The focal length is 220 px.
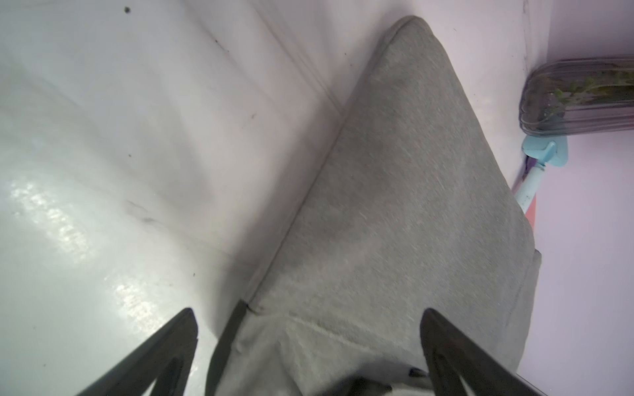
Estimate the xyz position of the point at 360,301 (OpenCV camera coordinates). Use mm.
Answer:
(34, 71, 160)

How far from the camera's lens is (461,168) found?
20.3 cm

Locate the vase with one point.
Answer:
[580, 96]

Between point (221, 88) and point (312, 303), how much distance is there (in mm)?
139

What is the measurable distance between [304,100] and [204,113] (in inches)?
2.49

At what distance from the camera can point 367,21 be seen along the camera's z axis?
159 millimetres

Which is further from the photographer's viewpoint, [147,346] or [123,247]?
[123,247]

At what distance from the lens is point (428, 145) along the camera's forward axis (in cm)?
16.8

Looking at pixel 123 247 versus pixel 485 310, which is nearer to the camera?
pixel 123 247

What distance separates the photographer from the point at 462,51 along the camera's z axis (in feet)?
0.722

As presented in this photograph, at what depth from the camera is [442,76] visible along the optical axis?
169 mm

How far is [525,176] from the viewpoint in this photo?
0.395m

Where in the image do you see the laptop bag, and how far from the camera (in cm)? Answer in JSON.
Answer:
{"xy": [395, 223], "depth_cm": 16.2}

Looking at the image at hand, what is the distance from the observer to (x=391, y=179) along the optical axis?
153mm

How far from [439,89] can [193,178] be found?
18.4 centimetres

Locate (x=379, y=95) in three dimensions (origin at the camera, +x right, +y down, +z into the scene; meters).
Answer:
(0.044, -0.062, 0.148)

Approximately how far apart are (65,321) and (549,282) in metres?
0.842

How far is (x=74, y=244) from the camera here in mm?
116

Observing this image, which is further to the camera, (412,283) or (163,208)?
(412,283)
